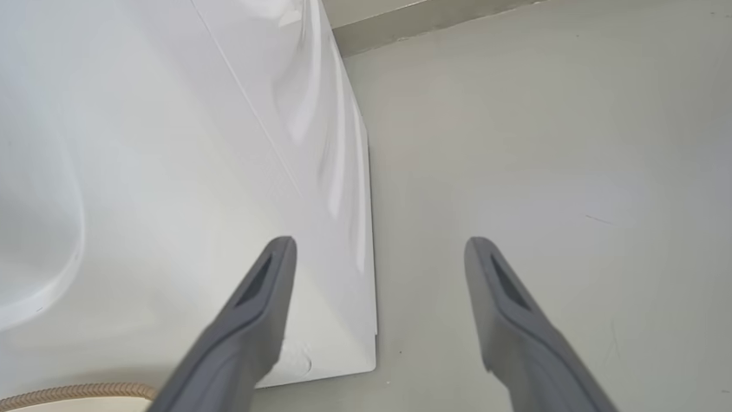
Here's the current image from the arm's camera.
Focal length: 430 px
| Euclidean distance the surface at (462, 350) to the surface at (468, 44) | 58.7 cm |
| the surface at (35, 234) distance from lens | 28.8 cm |
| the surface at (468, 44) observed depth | 79.4 cm |
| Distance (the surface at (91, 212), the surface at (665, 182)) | 55.7 cm |
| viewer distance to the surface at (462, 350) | 43.1 cm |
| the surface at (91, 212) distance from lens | 24.3 cm |
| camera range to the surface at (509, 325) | 7.9 cm |
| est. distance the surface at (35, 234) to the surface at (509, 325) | 32.8 cm |
